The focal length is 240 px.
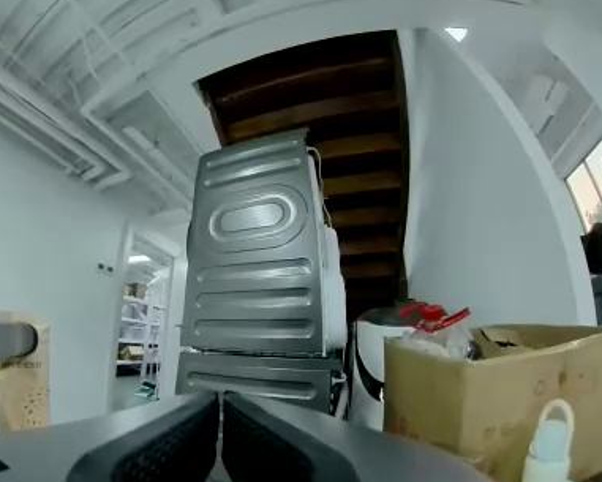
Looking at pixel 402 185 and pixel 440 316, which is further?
pixel 402 185

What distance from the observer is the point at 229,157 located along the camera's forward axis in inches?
36.93

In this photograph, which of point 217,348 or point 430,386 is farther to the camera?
point 217,348

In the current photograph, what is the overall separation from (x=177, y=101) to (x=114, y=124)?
0.539m

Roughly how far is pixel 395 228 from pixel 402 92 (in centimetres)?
103.5

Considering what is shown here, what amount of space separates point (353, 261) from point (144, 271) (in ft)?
10.654

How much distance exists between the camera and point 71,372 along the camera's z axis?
1.140 m

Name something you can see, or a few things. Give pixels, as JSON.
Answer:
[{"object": "white bottle", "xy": [547, 455]}, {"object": "cardboard box", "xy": [507, 392]}]

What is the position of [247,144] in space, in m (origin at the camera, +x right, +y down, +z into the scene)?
(-0.203, -0.400, 0.951)

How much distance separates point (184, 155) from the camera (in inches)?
76.50

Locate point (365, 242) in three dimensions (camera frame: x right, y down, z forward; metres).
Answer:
(0.559, 0.009, 2.150)

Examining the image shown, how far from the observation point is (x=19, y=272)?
0.893 metres

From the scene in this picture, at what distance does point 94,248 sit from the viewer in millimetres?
1559

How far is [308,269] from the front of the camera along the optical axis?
728 mm

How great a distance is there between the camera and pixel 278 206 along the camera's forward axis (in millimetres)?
822

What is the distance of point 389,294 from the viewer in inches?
95.61

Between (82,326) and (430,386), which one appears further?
(82,326)

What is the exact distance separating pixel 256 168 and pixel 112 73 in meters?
1.186
